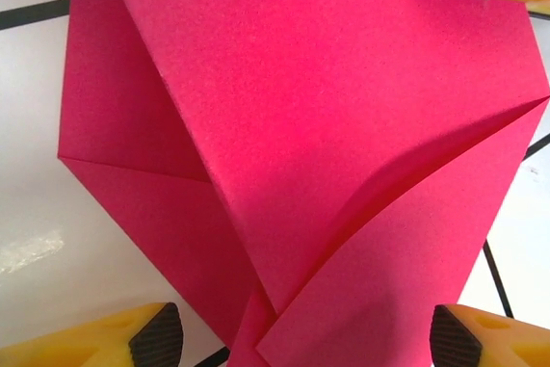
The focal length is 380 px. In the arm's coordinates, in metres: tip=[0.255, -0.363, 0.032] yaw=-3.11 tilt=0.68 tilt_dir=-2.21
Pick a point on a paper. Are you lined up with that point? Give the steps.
Paper: at (303, 124)
Spot straight below the gripper: (306, 321)
Error right in the picture ≈ -0.008 m
Error up in the picture ≈ 0.045 m
Picture right, in the arm's axes = (cos(yaw), sin(yaw)) = (cos(-3.11), sin(-3.11)) = (-1.000, -0.032)
Picture up, in the arm's axes = (-sin(yaw), cos(yaw)) = (0.032, -1.000)
Move = error right × picture right + error up × picture up = -0.008 × (-1.000, -0.032) + 0.045 × (0.032, -1.000) = (0.009, -0.045) m
New position = tip + move = (0.255, -0.363) + (0.009, -0.045) = (0.264, -0.408) m
Distance to move = √(0.009² + (-0.045)²) = 0.046 m
Lined up (within 0.02 m)? 0.046 ≥ 0.02, so no
